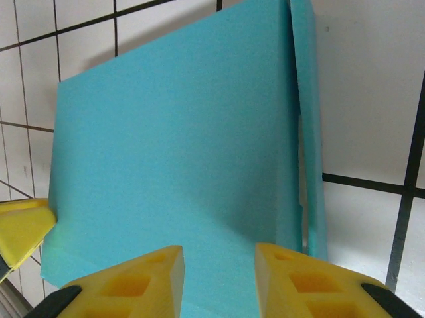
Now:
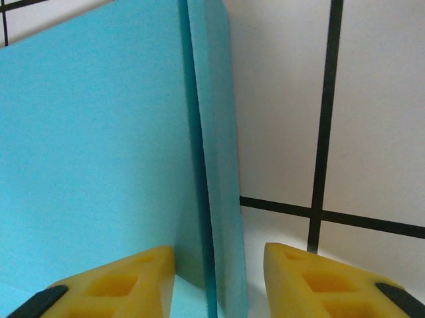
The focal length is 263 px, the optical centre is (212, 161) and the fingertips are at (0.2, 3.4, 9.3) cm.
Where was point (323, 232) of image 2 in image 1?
[414, 208]
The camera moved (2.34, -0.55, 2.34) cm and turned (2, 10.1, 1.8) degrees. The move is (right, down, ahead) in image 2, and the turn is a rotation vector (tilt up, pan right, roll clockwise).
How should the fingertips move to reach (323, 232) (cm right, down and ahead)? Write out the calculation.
Same point in image 1: (414, 208)
Lens distortion: small
Corrected for the turn = (414, 208) rotated by (-2, -10.1, -1.8) degrees = (351, 207)
Disparity in x = 351 - 323 = 28 px
Pixels from centre = 351 - 212 = 139 px
Depth = (focal length × move right - pixels from centre × move ahead) / disparity = (263 × 2.34 - 139 × 2.34) / 28 = (615.42 - 325.26) / 28 = 290.16 / 28 = 10.4 cm
Right of the camera = (x - centre x) × depth / focal length = (323 - 212) × 10.4 / 263 = 4.4 cm
Down from the camera = (y - centre y) × depth / focal length = (232 - 161) × 10.4 / 263 = 2.8 cm
From the fingertips = (right, down, depth) - fingertips = (4.4, 2.8, 10.4) - (0.2, 3.4, 9.3) = (4.2, -0.6, 1.1) cm
Between the fingers? maybe
